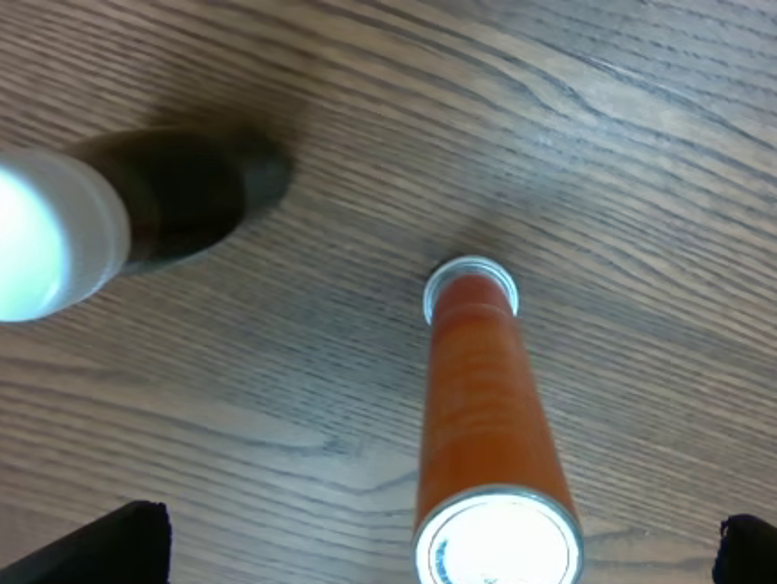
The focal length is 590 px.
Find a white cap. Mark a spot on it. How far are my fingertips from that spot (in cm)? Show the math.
Where the fingertips would meet: at (436, 535), depth ≈ 9.5 cm
White cap: at (15, 225), depth ≈ 9.8 cm
Forward = object depth − fingertip depth = 9.8 − 9.5 = 0.3 cm
Right of the fingertips ≈ -7.1 cm
Down from the fingertips ≈ -5.1 cm
Straight-line distance = √(forward² + right² + down²) = √(0.3² + (-7.1)² + (-5.1)²) = 8.7 cm
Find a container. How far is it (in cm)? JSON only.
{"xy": [497, 525], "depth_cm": 8.8}
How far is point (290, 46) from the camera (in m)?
0.190
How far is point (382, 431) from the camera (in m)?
0.238
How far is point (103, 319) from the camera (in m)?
0.223
